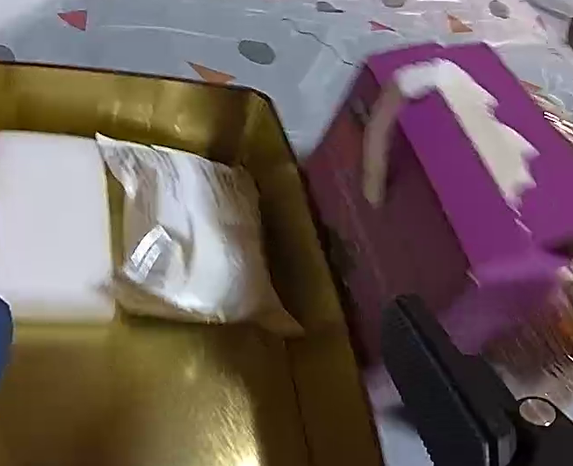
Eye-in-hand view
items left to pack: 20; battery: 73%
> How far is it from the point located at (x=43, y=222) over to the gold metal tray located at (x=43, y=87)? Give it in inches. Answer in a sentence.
The segment joining the point located at (x=43, y=222) and the gold metal tray located at (x=43, y=87) has a length of 3.1 in.
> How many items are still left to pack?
There are 20 items left to pack.
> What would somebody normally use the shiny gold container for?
It is normally used for holding or carrying things.
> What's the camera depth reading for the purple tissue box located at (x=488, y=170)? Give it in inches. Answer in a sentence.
The purple tissue box located at (x=488, y=170) sits 6.5 in from the camera.
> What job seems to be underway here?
Possibly packing or unpacking a container
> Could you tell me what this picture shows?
A shiny gold container holds a white block and a crinkled white packet, with a purple box beside it on a light patterned cloth and a dark gripper part at the lower right.
